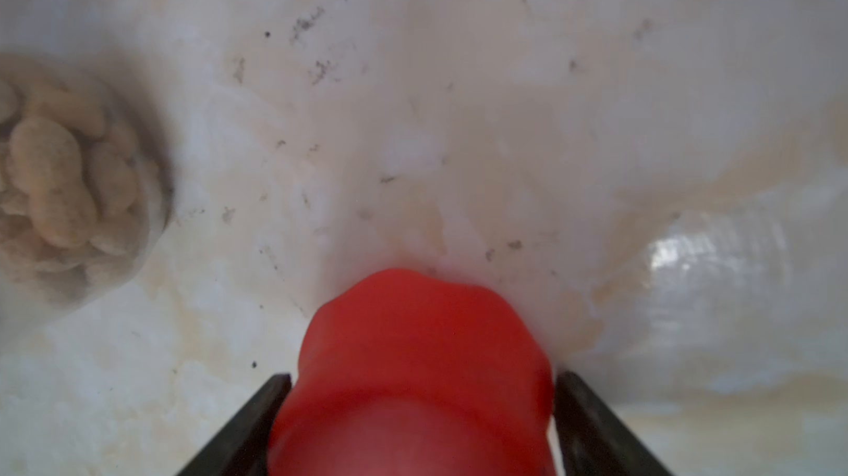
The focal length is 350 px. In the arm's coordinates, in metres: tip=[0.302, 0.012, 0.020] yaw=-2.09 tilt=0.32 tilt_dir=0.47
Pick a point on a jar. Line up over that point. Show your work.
Jar: at (50, 182)
Spot straight below the gripper: (425, 400)
Error right in the image ≈ -0.093 m
Error up in the image ≈ 0.054 m
Image right, in the arm's axes = (cos(yaw), sin(yaw)) = (cos(-2.09), sin(-2.09)) = (-0.496, -0.868)
Image up, in the arm's axes = (-sin(yaw), cos(yaw)) = (0.868, -0.496)
Move = error right · image right + error up · image up = -0.093 · (-0.496, -0.868) + 0.054 · (0.868, -0.496) = (0.093, 0.054) m
Goal = tip + move = (0.302, 0.012) + (0.093, 0.054) = (0.395, 0.066) m
Length of the move = √(0.093² + 0.054²) = 0.108 m
Lined up before the move (within 0.02 m)? 0.108 ≥ 0.02, so no
